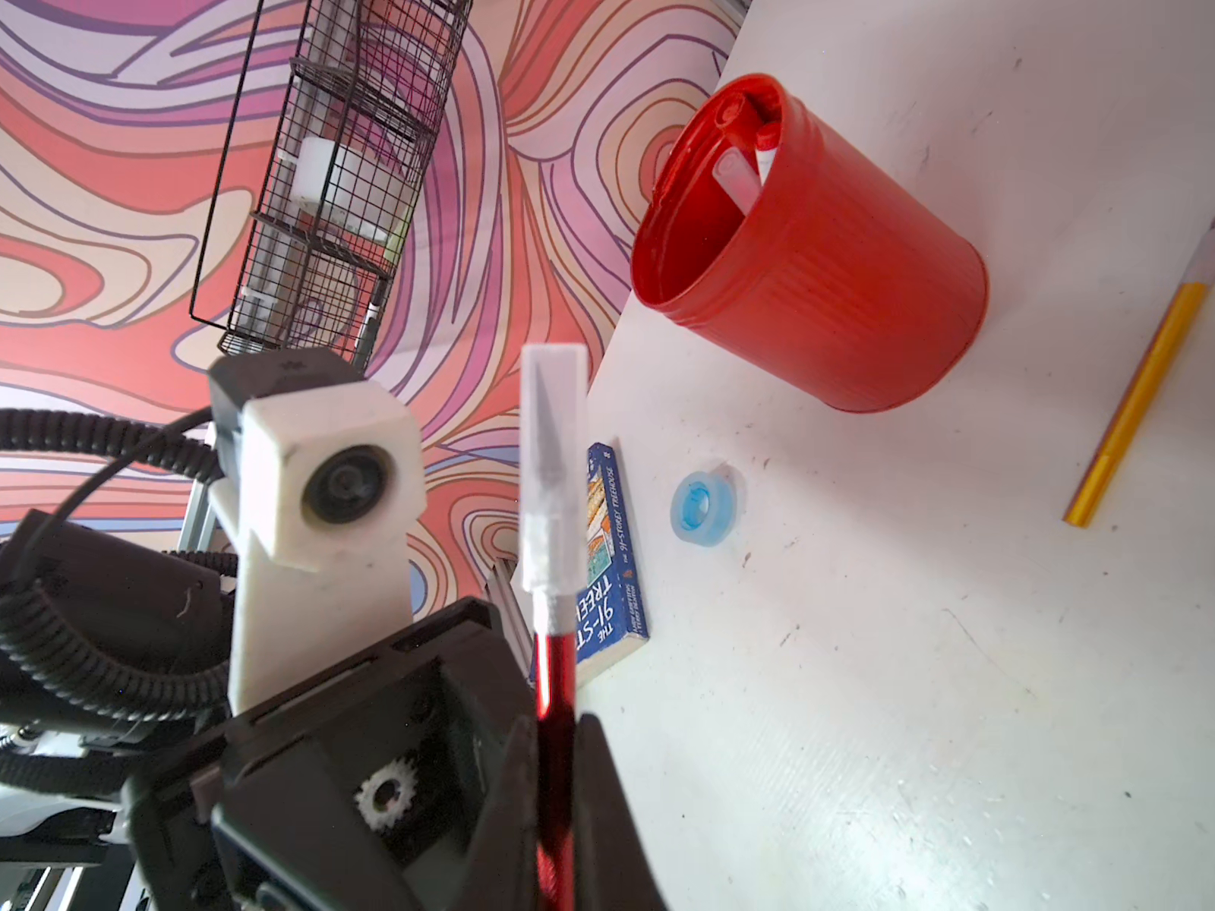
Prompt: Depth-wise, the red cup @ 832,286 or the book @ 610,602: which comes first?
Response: The red cup.

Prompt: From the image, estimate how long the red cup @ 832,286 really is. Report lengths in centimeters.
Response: Best guess, 18.3 cm.

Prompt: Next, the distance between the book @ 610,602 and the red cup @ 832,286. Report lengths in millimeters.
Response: Straight line: 292 mm.

